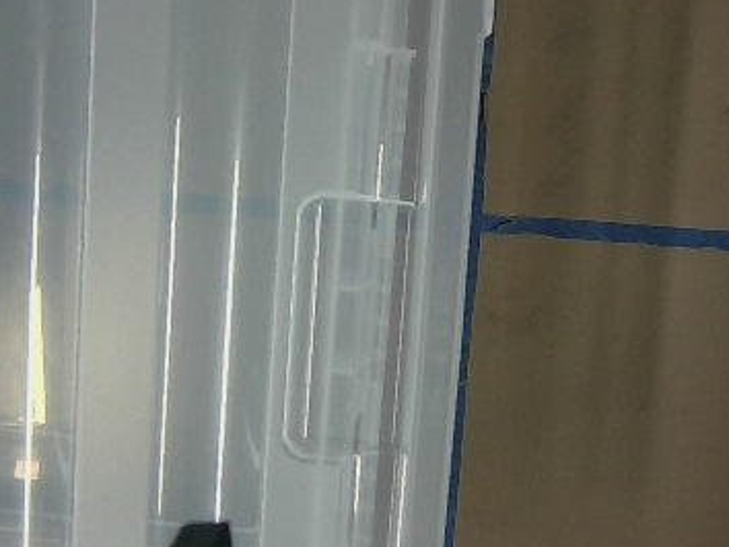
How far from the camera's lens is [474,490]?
1.661 ft

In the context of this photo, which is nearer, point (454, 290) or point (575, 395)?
point (454, 290)

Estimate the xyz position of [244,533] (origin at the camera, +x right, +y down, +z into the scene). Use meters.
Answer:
(-0.051, 0.111, 0.427)

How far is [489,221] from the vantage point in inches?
18.84

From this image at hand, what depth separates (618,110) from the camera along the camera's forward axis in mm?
464

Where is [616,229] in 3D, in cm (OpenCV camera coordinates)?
(12.7, -2.2, 47.6)

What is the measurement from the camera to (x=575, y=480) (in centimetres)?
50.2

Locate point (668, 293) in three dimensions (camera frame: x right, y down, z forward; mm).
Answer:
(155, 10, 480)

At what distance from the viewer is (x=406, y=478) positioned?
318 millimetres

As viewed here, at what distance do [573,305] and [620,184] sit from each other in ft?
0.218

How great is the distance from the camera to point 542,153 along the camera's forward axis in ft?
1.544

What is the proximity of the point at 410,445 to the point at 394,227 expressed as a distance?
0.081m

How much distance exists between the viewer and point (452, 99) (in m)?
0.286

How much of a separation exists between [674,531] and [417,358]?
0.886ft

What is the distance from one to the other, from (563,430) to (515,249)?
98mm

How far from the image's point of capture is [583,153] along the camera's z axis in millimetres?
469

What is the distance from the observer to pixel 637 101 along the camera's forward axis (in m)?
0.463

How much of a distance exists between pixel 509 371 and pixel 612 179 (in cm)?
11.1

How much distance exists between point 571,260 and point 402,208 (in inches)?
6.71

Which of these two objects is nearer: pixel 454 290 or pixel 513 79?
pixel 454 290

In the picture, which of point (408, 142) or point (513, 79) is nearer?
point (408, 142)
